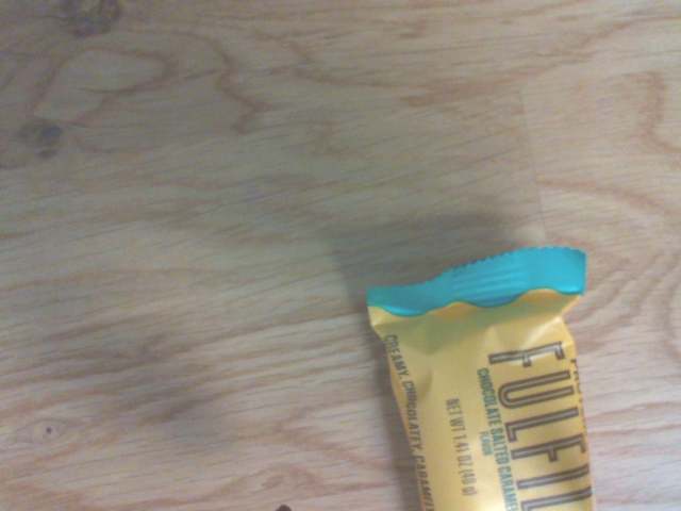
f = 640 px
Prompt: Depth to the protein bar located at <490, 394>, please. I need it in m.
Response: The depth is 0.158 metres.

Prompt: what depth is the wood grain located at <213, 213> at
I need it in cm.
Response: I'd say 18.5 centimetres.

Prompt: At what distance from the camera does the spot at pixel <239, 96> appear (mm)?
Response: 186 millimetres.

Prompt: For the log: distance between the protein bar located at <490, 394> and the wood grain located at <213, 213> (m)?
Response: Estimated: 0.090 metres.

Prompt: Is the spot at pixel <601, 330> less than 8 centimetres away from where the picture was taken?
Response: no

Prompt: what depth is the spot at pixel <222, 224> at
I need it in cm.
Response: Depth: 18.5 centimetres.

